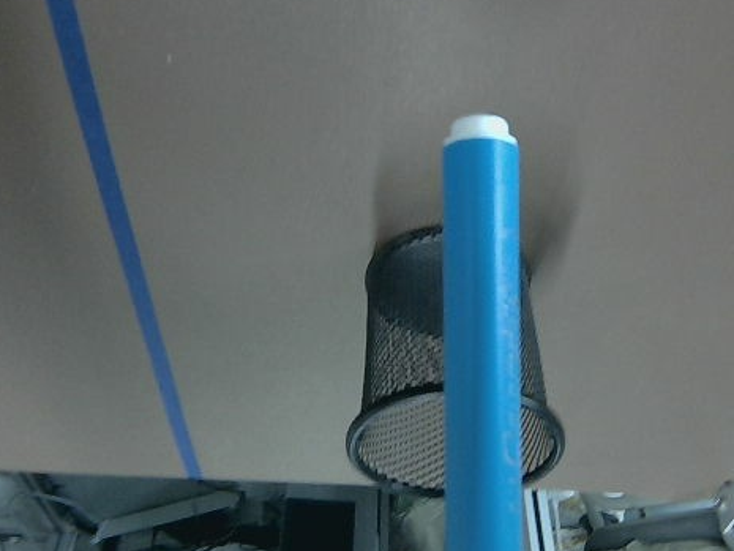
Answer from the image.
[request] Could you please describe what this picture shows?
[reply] The picture shows a blue marker-like pen with a white end in front of a black mesh cup, with a plain brownish-grey surface marked by a blue strip and some blurry clutter along the bottom edge.
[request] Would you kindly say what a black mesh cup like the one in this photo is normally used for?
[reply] It is normally used for holding pens, pencils and other small desk items.
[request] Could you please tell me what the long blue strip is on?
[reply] The long blue strip is on the plain brownish-grey surface.
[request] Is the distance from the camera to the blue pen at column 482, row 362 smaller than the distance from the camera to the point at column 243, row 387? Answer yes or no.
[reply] yes
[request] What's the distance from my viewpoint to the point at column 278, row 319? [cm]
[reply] roughly 42.5 cm
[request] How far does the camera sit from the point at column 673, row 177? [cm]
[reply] roughly 33.1 cm
